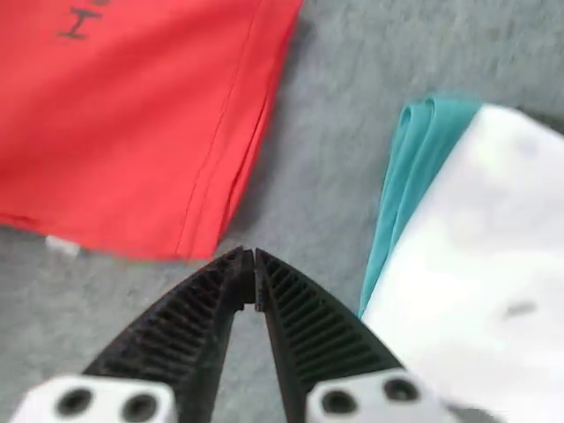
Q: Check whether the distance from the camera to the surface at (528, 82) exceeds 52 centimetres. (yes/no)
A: no
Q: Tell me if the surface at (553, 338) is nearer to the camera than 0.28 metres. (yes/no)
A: yes
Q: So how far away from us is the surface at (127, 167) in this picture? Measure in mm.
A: Close to 210 millimetres.
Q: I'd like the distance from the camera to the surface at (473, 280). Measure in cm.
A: Roughly 18.8 centimetres from the viewpoint.
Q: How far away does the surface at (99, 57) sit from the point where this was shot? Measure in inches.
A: The surface at (99, 57) sits about 7.8 inches away.
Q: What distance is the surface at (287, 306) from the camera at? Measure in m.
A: Around 0.105 metres.
